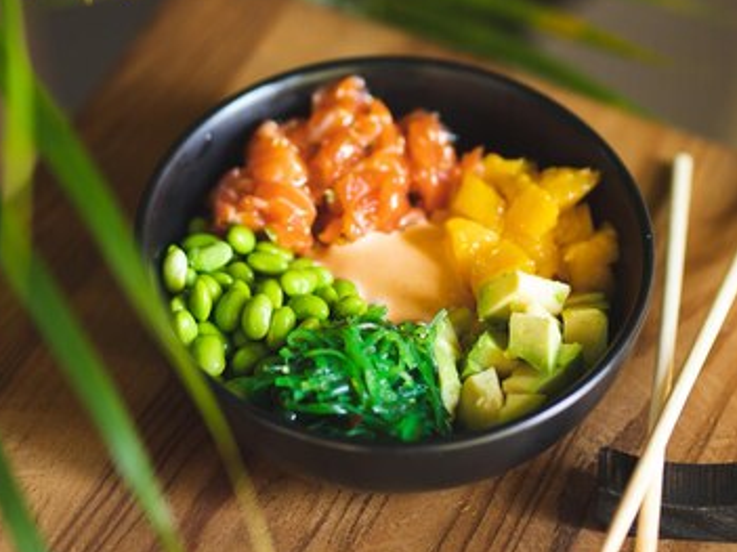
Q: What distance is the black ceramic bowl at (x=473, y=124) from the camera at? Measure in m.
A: 0.915 metres
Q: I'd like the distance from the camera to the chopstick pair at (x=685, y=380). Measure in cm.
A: 83.7 centimetres
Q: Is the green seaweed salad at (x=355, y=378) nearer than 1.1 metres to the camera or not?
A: Yes
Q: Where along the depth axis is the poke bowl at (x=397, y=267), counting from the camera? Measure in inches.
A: 34.3 inches
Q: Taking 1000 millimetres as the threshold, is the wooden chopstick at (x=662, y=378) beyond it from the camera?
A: No
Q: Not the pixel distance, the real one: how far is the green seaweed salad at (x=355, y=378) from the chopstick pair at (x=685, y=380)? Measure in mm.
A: 124 millimetres
